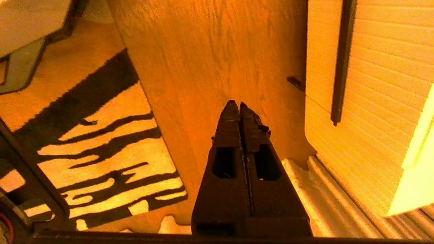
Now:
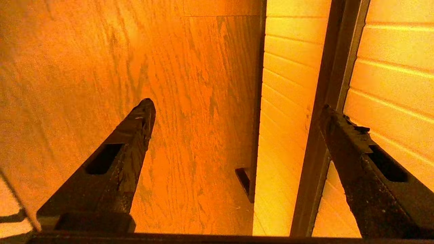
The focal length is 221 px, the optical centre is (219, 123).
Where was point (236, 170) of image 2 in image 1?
[288, 77]
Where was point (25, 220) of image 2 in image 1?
[153, 119]
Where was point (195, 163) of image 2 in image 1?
[257, 73]
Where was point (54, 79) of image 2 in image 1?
[170, 13]
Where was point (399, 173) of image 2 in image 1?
on the gripper
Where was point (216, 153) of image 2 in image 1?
[272, 64]
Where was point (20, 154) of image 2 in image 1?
[151, 69]
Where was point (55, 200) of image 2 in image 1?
on the gripper
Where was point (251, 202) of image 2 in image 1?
[303, 89]
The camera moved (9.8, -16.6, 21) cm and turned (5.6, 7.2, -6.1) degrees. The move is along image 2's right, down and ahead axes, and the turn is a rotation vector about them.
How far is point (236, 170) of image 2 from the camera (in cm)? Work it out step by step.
Same point in image 1: (288, 77)
Lens distortion: small
Corrected for the turn = (288, 77) rotated by (-5.6, -7.2, 6.1) degrees = (261, 106)
Disparity in y = 106 - 170 = -64 px
Pixels from centre = 106 - 123 = -17 px
Depth = (focal length * move down - pixels from centre * move ahead) / disparity = (221 * (-16.6) - (-17) * 21) / (-64) = (-3668.6 - (-357)) / (-64) = -3311.6 / (-64) = 51.7 cm
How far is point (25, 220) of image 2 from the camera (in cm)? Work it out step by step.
Same point in image 1: (153, 119)
Lens distortion: small
Corrected for the turn = (153, 119) rotated by (-5.6, -7.2, 6.1) degrees = (121, 132)
Disparity in x = 121 - 25 = 96 px
Pixels from centre = 121 - 219 = -98 px
Depth = (focal length * move right - pixels from centre * move ahead) / disparity = (221 * 9.8 - (-98) * 21) / 96 = (2165.8 - (-2058)) / 96 = 4223.8 / 96 = 44.0 cm
